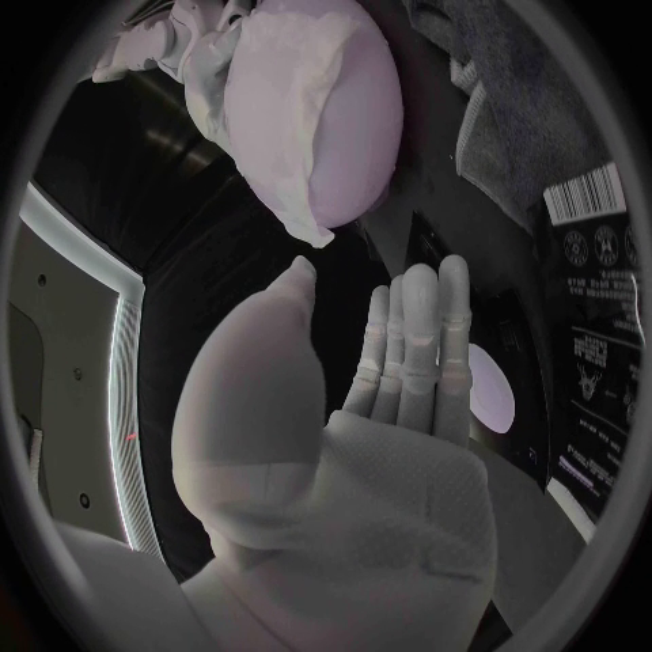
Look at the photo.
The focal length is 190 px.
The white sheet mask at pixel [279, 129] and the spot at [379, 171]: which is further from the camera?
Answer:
As for the white sheet mask at pixel [279, 129] and the spot at [379, 171], the farther away is the spot at [379, 171].
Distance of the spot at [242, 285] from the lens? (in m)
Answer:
Relative to the camera, the spot at [242, 285] sits at a depth of 0.765 m.
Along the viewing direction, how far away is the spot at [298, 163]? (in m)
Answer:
The spot at [298, 163] sits 0.112 m from the camera.
